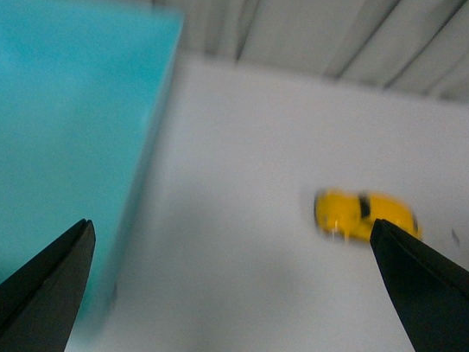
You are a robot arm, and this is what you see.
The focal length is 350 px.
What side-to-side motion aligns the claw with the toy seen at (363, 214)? 14.8 centimetres right
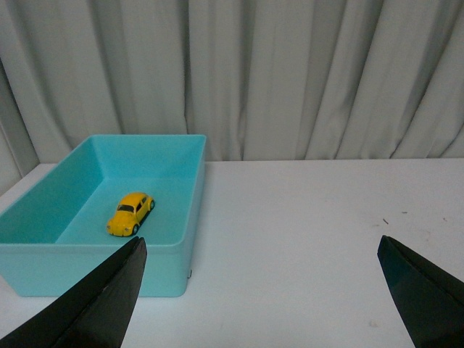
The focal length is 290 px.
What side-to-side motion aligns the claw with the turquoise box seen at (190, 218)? 6.0 centimetres left
